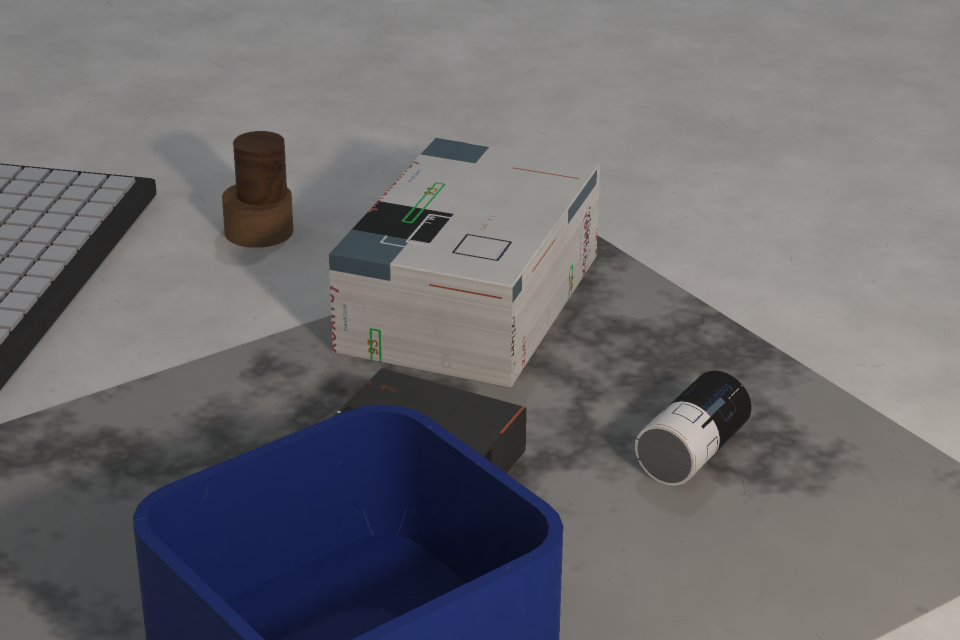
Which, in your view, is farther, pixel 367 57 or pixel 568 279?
pixel 367 57

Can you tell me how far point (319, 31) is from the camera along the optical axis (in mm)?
1412

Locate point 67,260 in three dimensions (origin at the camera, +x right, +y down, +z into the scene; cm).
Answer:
(-23.8, -3.4, 106.1)

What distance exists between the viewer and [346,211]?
115.1 cm

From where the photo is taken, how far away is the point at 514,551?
786mm

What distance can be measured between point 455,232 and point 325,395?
0.113m

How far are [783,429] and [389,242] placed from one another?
22.9 cm

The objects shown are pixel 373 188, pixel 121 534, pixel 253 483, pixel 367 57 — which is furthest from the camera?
pixel 367 57

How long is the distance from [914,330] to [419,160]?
0.297 meters

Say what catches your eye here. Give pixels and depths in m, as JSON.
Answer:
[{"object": "cylinder", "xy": [260, 167], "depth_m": 1.091}, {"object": "box", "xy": [465, 261], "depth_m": 0.964}]

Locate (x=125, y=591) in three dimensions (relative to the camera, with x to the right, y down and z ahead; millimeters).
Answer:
(-159, 122, 826)

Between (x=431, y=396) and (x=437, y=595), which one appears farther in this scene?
(x=431, y=396)

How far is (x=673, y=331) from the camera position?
3.362 ft

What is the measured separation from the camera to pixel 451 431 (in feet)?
2.916

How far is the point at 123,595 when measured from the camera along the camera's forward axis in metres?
0.823

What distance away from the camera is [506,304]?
0.948 meters

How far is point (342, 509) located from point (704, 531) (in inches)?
6.73

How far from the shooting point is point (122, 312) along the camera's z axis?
3.417 feet
